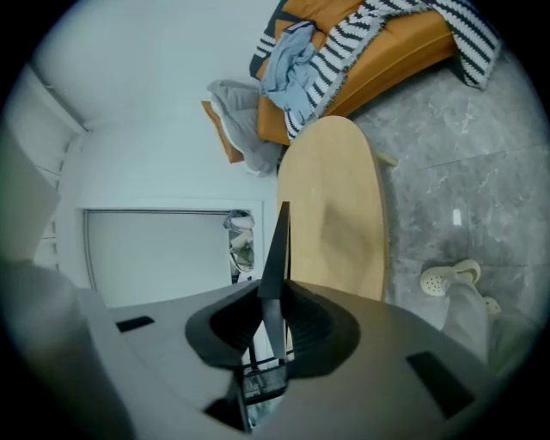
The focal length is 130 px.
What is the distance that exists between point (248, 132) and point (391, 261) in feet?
3.428

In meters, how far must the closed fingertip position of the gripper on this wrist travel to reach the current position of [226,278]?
1.552

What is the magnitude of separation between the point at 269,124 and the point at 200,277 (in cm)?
158.4

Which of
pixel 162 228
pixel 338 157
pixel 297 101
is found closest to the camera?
pixel 338 157

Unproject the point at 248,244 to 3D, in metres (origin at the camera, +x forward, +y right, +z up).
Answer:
(1.375, -0.286, -0.273)

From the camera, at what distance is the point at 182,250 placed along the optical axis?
122.4 cm

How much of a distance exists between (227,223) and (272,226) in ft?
1.590

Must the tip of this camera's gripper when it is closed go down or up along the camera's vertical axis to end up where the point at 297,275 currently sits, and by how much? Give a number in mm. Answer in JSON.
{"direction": "down", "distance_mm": 166}

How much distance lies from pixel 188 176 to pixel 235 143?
689 millimetres

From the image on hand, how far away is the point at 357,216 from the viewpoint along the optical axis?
26.7 centimetres

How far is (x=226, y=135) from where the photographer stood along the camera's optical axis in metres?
0.681

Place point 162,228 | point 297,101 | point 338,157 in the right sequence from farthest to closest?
point 162,228 → point 297,101 → point 338,157

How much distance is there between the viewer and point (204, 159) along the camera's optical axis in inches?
44.29

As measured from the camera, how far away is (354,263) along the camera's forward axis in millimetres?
267

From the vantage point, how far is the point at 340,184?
1.006 feet

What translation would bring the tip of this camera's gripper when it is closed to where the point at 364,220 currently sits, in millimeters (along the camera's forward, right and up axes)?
(143, 200, 50)

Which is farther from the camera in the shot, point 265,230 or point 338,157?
point 265,230

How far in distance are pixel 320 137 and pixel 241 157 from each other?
640 mm

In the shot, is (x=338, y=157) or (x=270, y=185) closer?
(x=338, y=157)

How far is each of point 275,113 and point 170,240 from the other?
59.96 inches

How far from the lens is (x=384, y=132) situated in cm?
48.9

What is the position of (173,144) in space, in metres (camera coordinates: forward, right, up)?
(0.988, -1.009, 0.736)

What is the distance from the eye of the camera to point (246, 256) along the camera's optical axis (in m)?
1.308

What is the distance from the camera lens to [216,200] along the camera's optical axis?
1.181 m

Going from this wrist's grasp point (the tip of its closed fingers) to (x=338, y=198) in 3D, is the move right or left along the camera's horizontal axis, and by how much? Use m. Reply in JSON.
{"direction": "right", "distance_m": 0.169}

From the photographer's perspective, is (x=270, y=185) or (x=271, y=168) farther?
(x=270, y=185)

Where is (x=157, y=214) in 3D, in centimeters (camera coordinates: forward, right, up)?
(112.9, -127.3, 5.2)
